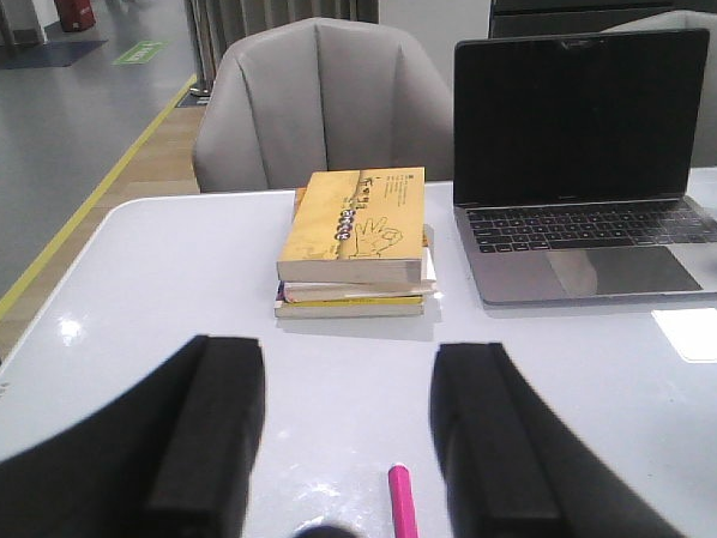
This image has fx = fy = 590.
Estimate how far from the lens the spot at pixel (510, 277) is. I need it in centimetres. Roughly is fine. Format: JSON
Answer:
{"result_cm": 64}
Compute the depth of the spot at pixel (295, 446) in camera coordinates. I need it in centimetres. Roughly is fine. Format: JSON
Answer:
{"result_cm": 48}
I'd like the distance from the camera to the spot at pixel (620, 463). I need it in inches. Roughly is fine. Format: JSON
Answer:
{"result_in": 18}
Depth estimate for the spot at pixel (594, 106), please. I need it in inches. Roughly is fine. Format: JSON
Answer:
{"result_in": 29}
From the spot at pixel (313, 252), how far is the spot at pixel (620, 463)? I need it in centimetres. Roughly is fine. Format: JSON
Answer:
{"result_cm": 32}
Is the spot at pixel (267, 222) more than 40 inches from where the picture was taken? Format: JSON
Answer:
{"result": false}
